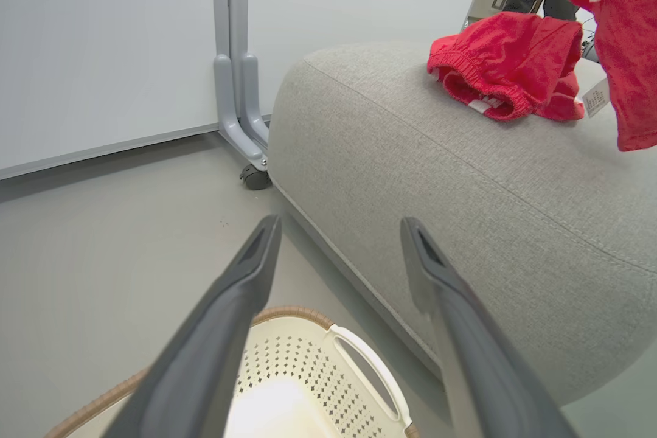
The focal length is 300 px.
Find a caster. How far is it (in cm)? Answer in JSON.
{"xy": [255, 178], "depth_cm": 67.8}
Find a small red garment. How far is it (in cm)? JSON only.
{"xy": [504, 64], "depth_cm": 30.1}
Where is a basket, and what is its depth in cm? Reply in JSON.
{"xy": [306, 394], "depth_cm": 39.4}
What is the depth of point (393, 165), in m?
0.329
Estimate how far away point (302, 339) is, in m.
0.353
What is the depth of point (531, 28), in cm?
28.9
